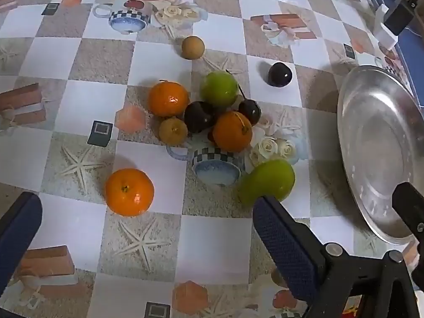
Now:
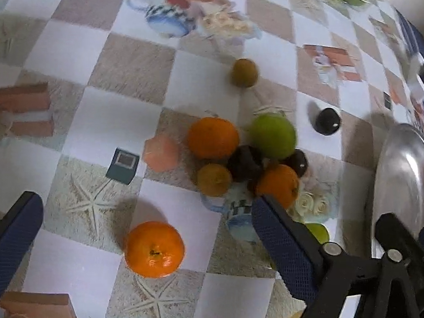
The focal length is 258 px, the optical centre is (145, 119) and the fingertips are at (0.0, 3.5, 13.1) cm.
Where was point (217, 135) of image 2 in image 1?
[167, 95]
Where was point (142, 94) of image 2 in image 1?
[111, 79]
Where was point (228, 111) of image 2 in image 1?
[182, 79]
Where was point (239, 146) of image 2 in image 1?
[191, 103]
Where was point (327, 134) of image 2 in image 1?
[280, 86]
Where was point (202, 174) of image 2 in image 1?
[162, 128]
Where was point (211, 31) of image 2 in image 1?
[163, 22]
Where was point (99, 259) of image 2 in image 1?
[89, 210]
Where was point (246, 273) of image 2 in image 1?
[221, 213]
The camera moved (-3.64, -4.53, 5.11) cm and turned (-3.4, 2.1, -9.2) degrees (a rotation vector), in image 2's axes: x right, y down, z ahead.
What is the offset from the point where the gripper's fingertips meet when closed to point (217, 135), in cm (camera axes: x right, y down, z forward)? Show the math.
In image 1: (167, 95)
Lens distortion: small
Corrected for the turn = (167, 95) rotated by (3.4, -2.1, 9.2) degrees = (162, 83)
Shift in x = 162 - 217 = -55 px
Pixels from centre = 162 - 145 = 17 px
Depth = (focal length × move right - pixels from centre × move ahead) / shift = (258 × (-3.64) - 17 × 5.11) / (-55) = (-939.12 - 86.87) / (-55) = -1025.99 / (-55) = 18.7 cm
Right of the camera ≈ 5.4 cm
Down from the camera ≈ 1.2 cm
Offset = (right, down, depth) - fingertips = (5.4, 1.2, 18.7) - (0.0, 3.5, 13.1) = (5.4, -2.3, 5.6) cm
Would the fingertips close on that exact spot? no
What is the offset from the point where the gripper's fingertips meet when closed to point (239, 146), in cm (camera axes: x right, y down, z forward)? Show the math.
In image 1: (191, 103)
Lens distortion: too large to triangulate
Depth by eye ≈ 19.3 cm
Right of the camera ≈ 7.4 cm
Down from the camera ≈ 2.2 cm
Offset = (right, down, depth) - fingertips = (7.4, 2.2, 19.3) - (0.0, 3.5, 13.1) = (7.4, -1.3, 6.2) cm
Would the fingertips close on that exact spot? no
